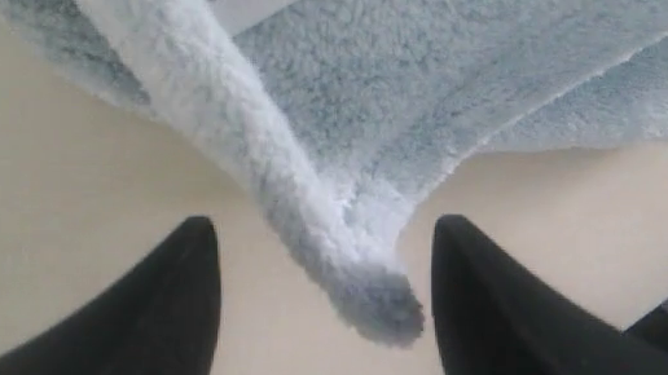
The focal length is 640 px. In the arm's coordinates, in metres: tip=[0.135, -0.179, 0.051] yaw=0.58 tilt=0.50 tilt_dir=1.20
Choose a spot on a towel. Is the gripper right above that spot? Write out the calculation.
Towel: at (348, 279)
Spot straight below the gripper: (336, 291)
Error right in the picture: about -0.003 m
Error up in the picture: about 0.005 m
Picture right, in the arm's axes = (cos(yaw), sin(yaw)) = (cos(0.58), sin(0.58)) = (0.836, 0.548)
Picture up, in the arm's axes = (-sin(yaw), cos(yaw)) = (-0.548, 0.836)
Move = error right * picture right + error up * picture up = -0.003 * (0.836, 0.548) + 0.005 * (-0.548, 0.836) = (-0.005, 0.003) m
Goal = tip + move = (0.135, -0.179) + (-0.005, 0.003) = (0.130, -0.176) m
Distance to move = sqrt((-0.005)^2 + 0.003^2) = 0.006 m
Lined up (within 0.02 m)? 0.006 < 0.02, so yes
